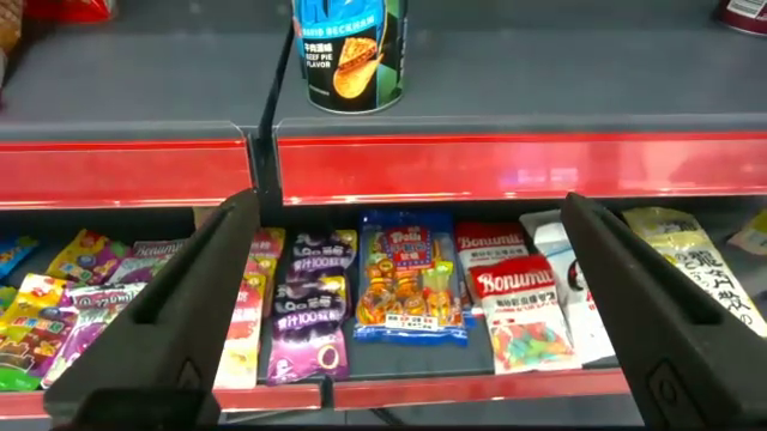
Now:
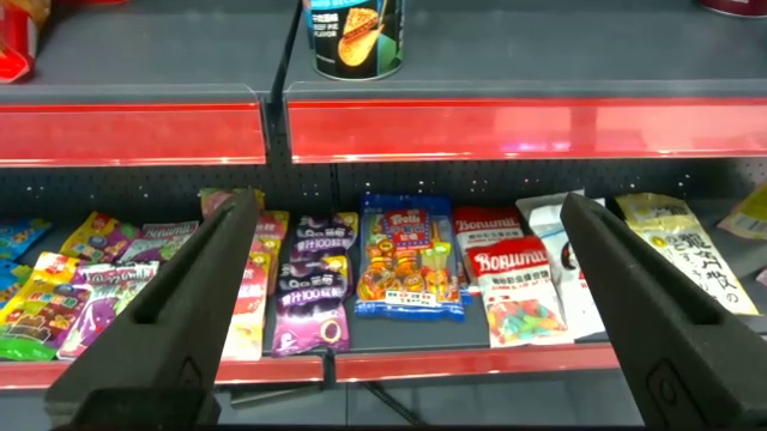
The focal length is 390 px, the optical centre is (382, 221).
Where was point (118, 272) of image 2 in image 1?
[106, 294]
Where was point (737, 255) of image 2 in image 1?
[749, 273]
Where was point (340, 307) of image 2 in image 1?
[339, 331]
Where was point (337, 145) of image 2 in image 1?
[331, 185]
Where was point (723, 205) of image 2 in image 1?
[733, 220]
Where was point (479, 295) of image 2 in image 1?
[483, 317]
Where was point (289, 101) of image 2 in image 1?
[279, 138]
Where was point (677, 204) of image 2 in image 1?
[686, 219]
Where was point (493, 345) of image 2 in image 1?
[497, 371]
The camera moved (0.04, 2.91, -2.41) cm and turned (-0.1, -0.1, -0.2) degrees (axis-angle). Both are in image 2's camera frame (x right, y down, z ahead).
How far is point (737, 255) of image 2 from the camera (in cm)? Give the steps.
In image 1: (749, 273)
Lens distortion: too large to triangulate
Depth by eye ≈ 69.2 cm
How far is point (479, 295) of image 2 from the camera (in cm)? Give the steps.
In image 1: (483, 317)
Lens distortion: small
Without the rotation = (483, 317) rotated by (0.1, 0.1, 0.2) degrees = (483, 317)
Disparity in y = 317 - 295 = 22 px
Pixels from centre = 317 - 221 = 96 px
Depth = (focal length * move down - pixels from centre * move ahead) / disparity = (390 * 2.91 - 96 * (-2.41)) / 22 = (1134.9 - (-231.36)) / 22 = 1366.26 / 22 = 62.1 cm
